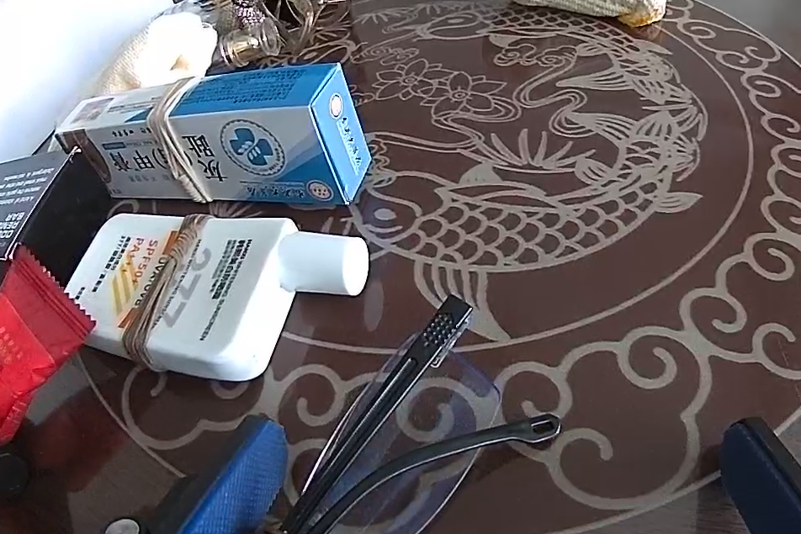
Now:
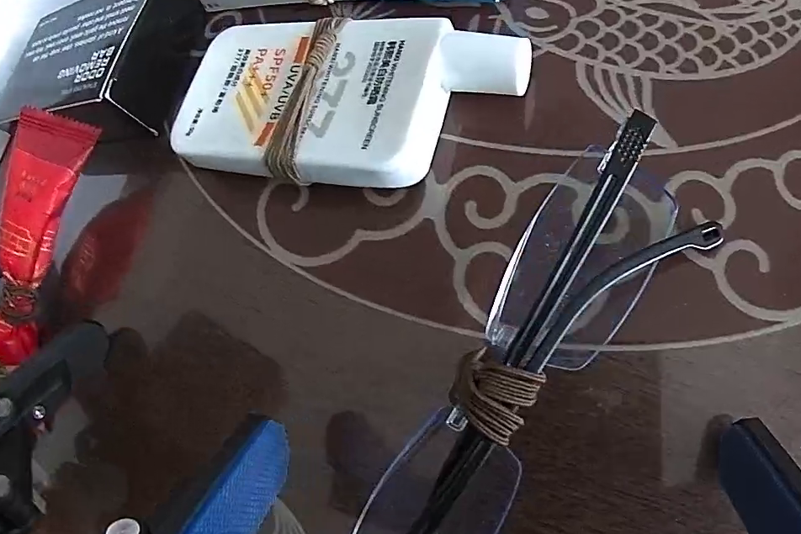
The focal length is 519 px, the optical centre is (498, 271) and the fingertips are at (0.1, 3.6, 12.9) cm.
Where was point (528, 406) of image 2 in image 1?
out of view
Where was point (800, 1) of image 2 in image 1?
[655, 173]
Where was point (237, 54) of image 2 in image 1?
[120, 240]
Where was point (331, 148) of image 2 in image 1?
[177, 337]
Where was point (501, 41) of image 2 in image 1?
[338, 242]
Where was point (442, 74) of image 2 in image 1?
[280, 273]
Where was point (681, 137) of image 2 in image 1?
[515, 329]
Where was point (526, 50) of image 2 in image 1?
[360, 250]
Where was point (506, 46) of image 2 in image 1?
[338, 246]
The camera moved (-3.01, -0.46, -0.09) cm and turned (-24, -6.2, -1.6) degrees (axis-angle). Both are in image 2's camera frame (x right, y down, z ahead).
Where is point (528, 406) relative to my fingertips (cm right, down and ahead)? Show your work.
In image 1: out of view, so can't triangulate
Estimated depth ≈ 10.8 cm
Right of the camera = (x - centre x) * depth / focal length = (528 - 498) * 10.8 / 519 = 0.6 cm
Down from the camera = (y - centre y) * depth / focal length = (406 - 271) * 10.8 / 519 = 2.8 cm
From the fingertips = (right, down, depth) - fingertips = (0.6, 2.8, 10.8) - (0.1, 3.6, 12.9) = (0.5, -0.8, -2.1) cm
Between the fingers? maybe
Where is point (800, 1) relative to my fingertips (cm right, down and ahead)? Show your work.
In image 1: (655, 173)
Lens distortion: too large to triangulate
Estimated depth ≈ 13.5 cm
Right of the camera ≈ 10.1 cm
Down from the camera ≈ -9.1 cm
From the fingertips = (right, down, depth) - fingertips = (10.1, -9.1, 13.5) - (0.1, 3.6, 12.9) = (10.0, -12.7, 0.6) cm
Between the fingers? no
